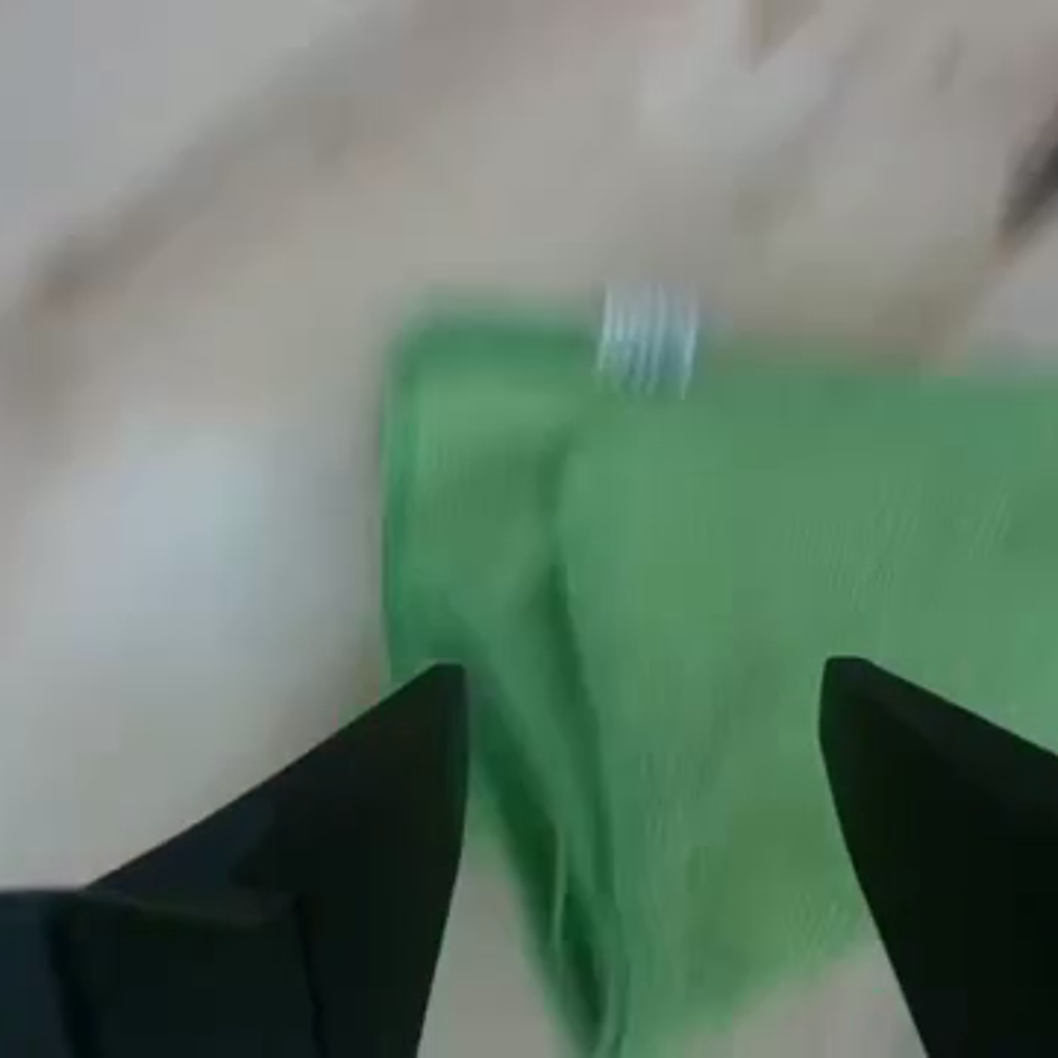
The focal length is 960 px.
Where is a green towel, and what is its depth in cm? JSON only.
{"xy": [656, 545], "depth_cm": 16.9}
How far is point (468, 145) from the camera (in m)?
0.20
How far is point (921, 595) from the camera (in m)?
0.19
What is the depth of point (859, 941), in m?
0.17
